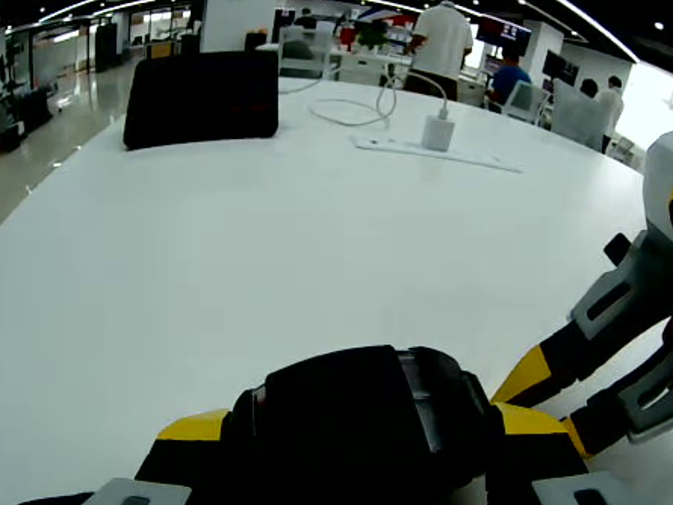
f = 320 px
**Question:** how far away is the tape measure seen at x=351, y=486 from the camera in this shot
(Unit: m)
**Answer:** roughly 0.06 m

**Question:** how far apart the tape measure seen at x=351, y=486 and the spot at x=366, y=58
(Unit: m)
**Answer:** roughly 3.33 m

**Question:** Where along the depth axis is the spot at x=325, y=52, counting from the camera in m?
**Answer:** roughly 2.50 m

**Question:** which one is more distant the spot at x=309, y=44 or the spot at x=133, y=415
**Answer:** the spot at x=309, y=44

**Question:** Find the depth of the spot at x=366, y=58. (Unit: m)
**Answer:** roughly 2.74 m

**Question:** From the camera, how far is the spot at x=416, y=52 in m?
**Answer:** roughly 2.54 m

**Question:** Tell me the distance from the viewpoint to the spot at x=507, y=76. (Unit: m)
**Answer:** roughly 2.51 m

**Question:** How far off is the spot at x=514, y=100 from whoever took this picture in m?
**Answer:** roughly 2.29 m

